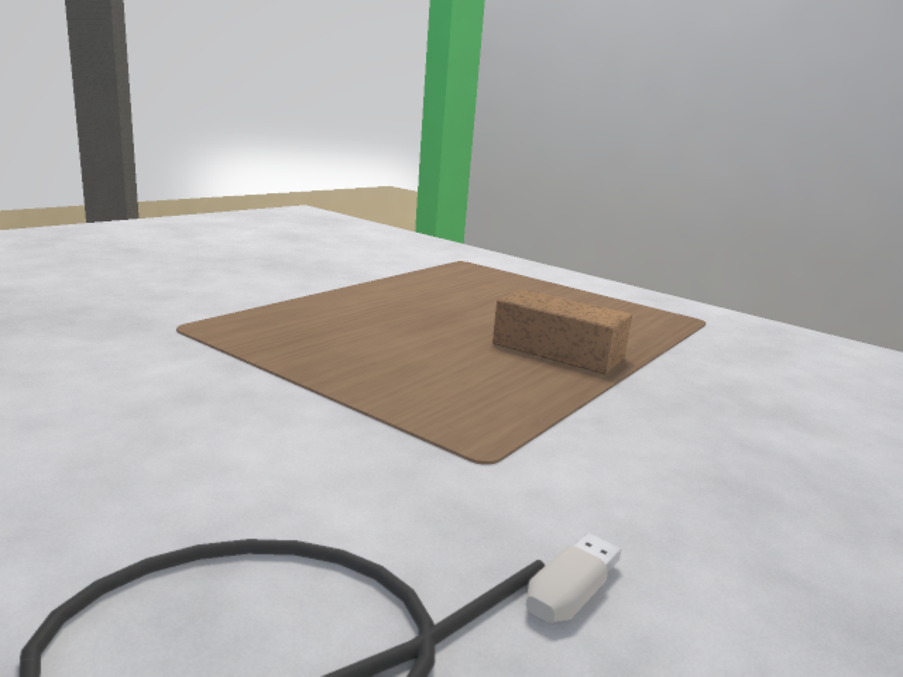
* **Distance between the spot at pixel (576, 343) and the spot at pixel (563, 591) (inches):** 8
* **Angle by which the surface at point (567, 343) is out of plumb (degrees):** 0
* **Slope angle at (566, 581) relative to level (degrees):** 1
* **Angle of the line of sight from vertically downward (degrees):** 71
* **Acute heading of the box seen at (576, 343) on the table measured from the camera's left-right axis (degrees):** 31
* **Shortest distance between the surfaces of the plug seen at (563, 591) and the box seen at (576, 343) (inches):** 6
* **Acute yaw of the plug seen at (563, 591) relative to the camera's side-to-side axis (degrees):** 52
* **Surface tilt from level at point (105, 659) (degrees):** 0
